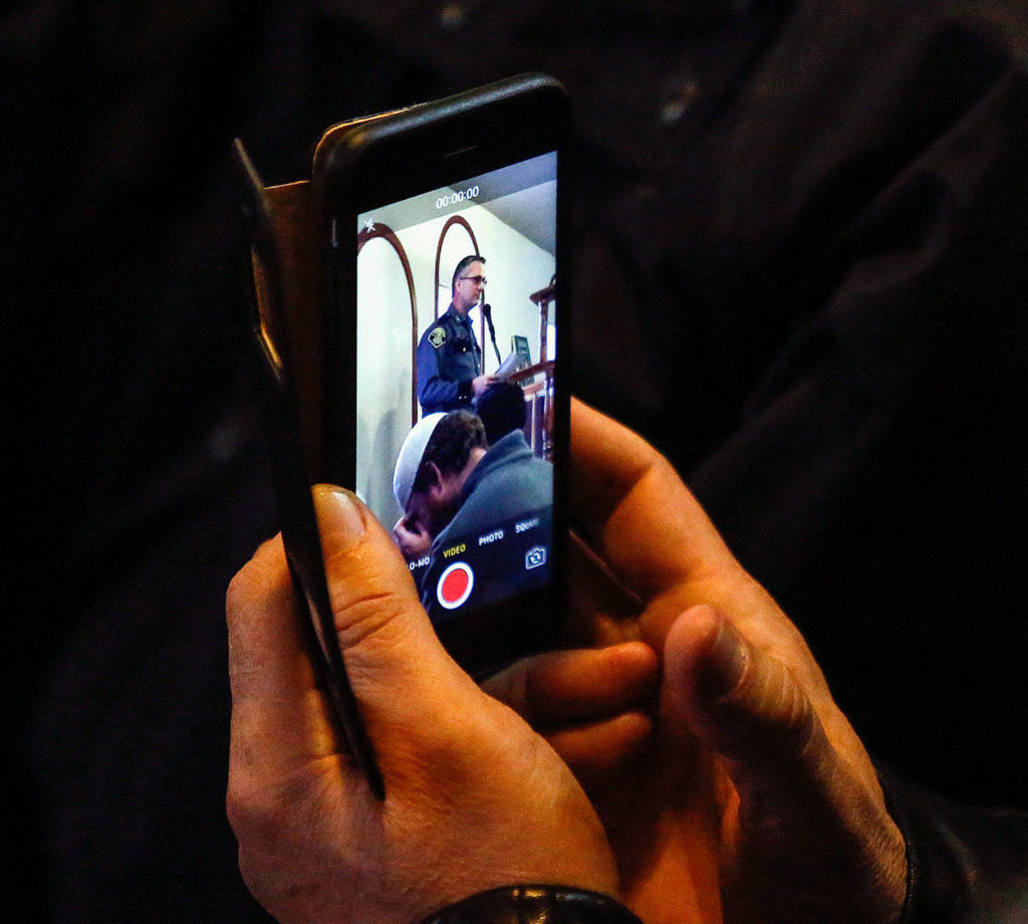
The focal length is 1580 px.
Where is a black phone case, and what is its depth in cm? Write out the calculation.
Pixel: (296, 474)
Endpoints: (234, 145), (378, 793)
Size in pixels = √((378 − 234)² + (793 − 145)²) = 664 px
Actual size ≈ 13.8 cm
Distance = focal length × actual size ÷ size in pixels = 1580 × 13.8 ÷ 664 = 32.8 cm
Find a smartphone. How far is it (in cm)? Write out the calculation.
Pixel: (456, 351)
Endpoints: (435, 103), (480, 672)
Size in pixels = √((480 − 435)² + (672 − 103)²) = 571 px
Actual size ≈ 14.6 cm
Distance = focal length × actual size ÷ size in pixels = 1580 × 14.6 ÷ 571 = 40.4 cm
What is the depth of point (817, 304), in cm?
51.6
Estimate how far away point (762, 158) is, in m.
0.515
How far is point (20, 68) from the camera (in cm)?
51.1
